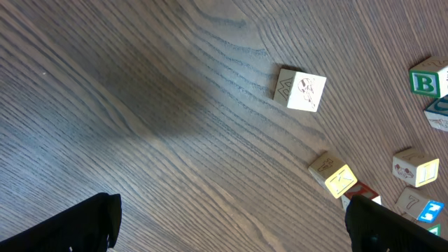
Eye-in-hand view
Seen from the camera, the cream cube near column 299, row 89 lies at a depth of 19 cm.
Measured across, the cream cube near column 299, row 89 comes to 4 cm.
